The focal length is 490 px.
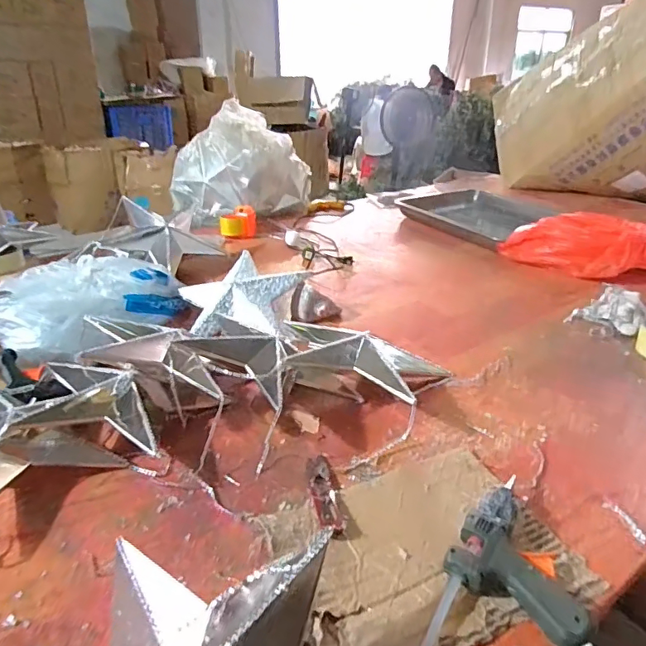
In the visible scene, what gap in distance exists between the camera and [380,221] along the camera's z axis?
4.825 feet

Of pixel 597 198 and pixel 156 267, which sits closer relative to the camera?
pixel 156 267

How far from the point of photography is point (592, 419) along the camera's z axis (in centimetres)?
65.3

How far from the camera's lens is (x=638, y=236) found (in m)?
0.995

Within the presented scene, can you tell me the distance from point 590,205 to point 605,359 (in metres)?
1.117

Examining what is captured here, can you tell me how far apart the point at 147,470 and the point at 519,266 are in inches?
35.68

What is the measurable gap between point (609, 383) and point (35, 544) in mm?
745

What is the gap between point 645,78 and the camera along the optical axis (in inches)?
51.12

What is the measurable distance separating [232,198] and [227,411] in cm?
94.9

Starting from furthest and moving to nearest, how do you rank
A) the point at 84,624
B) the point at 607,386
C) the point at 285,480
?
the point at 607,386 → the point at 285,480 → the point at 84,624

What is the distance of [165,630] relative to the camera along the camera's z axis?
0.319 metres

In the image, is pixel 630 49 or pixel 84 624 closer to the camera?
pixel 84 624

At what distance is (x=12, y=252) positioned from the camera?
1.170 meters

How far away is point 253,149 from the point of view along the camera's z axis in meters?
1.356

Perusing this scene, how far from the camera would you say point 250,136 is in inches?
54.35

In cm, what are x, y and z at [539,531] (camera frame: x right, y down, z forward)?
(20.8, 19.9, 49.7)

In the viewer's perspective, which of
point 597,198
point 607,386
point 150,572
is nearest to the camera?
point 150,572

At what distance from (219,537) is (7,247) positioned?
1005 mm

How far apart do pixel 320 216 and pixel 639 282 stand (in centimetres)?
88.6

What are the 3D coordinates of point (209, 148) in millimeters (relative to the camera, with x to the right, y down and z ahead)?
(-341, -525, 1428)

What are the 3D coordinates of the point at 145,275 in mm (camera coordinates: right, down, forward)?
(-337, -92, 914)

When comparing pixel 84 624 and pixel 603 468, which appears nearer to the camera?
pixel 84 624

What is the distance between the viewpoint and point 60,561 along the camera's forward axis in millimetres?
488
